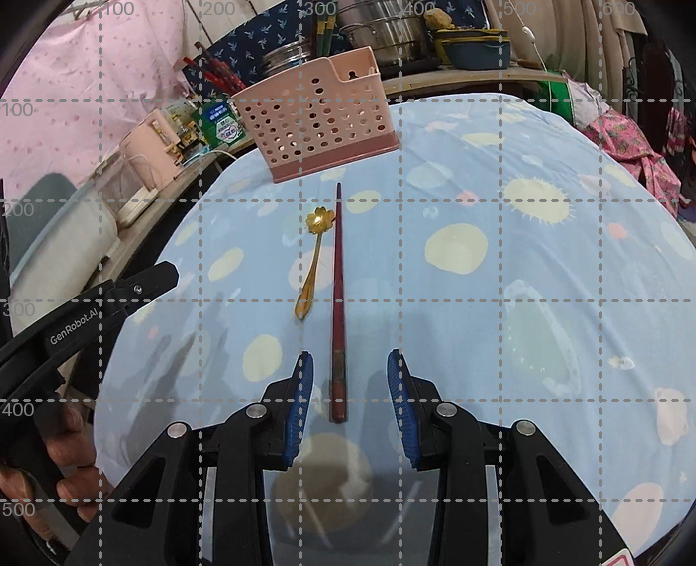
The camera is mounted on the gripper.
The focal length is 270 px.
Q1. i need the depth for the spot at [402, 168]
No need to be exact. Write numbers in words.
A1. twenty-six centimetres

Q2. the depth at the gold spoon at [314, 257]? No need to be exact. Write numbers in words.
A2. twenty-two centimetres

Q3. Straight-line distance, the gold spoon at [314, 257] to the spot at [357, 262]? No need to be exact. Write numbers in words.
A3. four centimetres

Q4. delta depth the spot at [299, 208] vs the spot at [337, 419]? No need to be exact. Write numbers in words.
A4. fifteen centimetres

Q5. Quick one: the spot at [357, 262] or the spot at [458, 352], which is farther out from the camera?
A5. the spot at [357, 262]

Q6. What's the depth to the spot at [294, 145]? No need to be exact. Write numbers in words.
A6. thirty-one centimetres

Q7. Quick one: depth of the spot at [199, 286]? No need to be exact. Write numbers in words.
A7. twenty-five centimetres

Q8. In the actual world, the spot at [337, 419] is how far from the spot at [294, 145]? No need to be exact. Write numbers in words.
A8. thirty-two centimetres

